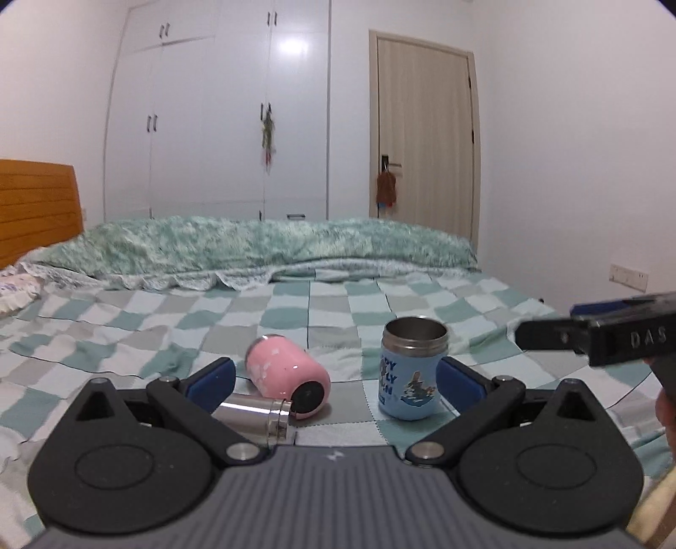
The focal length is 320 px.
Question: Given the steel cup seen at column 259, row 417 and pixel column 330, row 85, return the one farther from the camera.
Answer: pixel column 330, row 85

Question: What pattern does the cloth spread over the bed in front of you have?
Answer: Checked patches

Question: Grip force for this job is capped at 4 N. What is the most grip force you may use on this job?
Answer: 4 N

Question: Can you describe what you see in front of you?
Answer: I'm looking across a bed in a white-walled bedroom, with a few cup-like containers lying or standing between my gripper's fingers. Behind the bed are tall white cupboards and a closed door. Part of another black device and someone's fingers show at the right edge.

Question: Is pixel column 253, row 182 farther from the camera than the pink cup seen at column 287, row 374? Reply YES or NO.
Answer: YES

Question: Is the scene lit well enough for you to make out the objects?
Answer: Yes, the room is evenly lit and the objects are clear, with a bright reflection on one cupboard door.

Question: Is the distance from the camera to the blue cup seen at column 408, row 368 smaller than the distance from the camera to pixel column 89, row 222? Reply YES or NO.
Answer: YES

